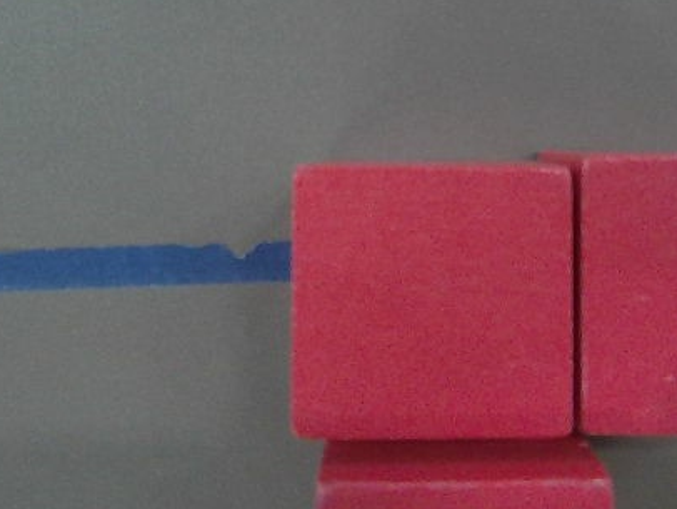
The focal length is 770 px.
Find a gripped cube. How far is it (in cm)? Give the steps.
Location: (476, 488)
Edges: (317, 487), (611, 487)
Apparent size = 611 - 317 = 294 px
Real size: about 5.0 cm
Depth = focal length * real size / apparent size = 770 * 5.0 / 294 = 13.1 cm
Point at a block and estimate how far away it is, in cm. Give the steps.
Location: (434, 269)
Edges: (294, 301), (572, 301)
Apparent size = 572 - 294 = 278 px
Real size: about 5.0 cm
Depth = focal length * real size / apparent size = 770 * 5.0 / 278 = 13.8 cm
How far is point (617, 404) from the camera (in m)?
0.139
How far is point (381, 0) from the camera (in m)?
0.190
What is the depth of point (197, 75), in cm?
19.0
